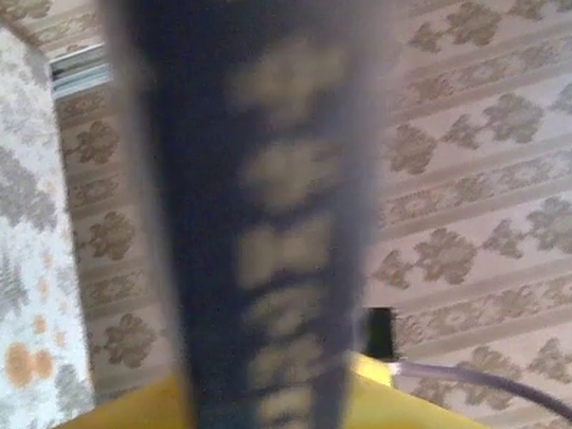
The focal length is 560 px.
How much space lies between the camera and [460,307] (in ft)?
2.203

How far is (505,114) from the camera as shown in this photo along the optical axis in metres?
0.713

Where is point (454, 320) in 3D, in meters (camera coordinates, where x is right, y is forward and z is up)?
(0.194, 0.669, -0.121)

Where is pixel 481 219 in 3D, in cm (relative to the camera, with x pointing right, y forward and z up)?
(23.5, 69.0, -0.5)

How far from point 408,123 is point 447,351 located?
28.3 cm

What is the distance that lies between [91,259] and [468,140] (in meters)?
0.516

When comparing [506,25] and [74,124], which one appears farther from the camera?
[74,124]

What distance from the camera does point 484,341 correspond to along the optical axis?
0.660 meters

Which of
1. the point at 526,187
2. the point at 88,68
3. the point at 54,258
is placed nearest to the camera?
the point at 54,258

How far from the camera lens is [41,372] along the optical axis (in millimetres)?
542

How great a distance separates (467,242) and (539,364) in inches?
6.02

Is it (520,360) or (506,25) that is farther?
(506,25)

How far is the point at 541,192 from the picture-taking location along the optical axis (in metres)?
0.687

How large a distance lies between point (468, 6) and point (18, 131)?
0.595 meters

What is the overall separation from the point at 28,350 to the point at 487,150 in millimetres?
567

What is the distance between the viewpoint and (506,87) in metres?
0.720

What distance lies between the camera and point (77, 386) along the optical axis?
0.600 meters

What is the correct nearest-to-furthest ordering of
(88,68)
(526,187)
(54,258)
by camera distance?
(54,258) → (526,187) → (88,68)

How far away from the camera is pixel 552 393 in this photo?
640 millimetres

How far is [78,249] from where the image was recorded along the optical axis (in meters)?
0.754

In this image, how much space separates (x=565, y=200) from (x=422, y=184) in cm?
16.4

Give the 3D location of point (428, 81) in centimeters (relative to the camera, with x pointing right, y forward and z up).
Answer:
(18.6, 73.6, 17.5)

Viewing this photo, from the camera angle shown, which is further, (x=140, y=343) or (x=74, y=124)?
(x=74, y=124)
